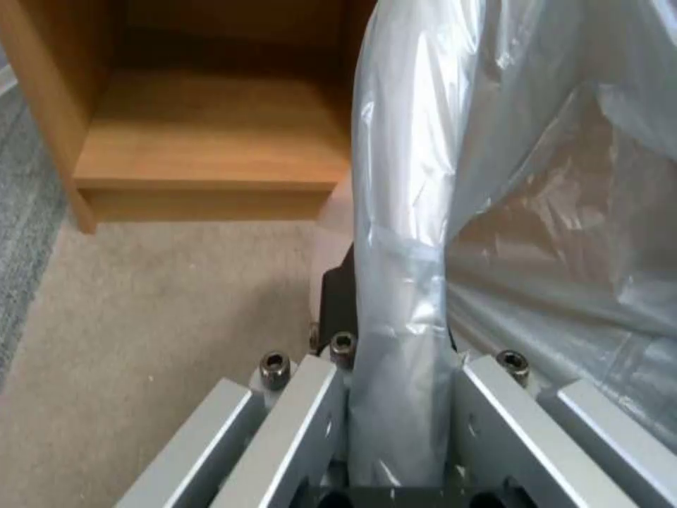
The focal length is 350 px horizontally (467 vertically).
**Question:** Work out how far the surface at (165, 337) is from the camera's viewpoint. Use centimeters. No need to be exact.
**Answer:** 40 centimeters

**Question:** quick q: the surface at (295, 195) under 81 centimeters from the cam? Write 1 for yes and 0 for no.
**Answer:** 1

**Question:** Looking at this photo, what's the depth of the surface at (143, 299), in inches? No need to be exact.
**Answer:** 16 inches

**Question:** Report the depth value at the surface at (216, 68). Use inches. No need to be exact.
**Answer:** 22 inches

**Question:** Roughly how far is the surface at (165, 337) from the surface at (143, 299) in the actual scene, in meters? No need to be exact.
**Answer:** 0.05 meters

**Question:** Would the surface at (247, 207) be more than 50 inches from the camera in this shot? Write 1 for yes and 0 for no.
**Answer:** 0

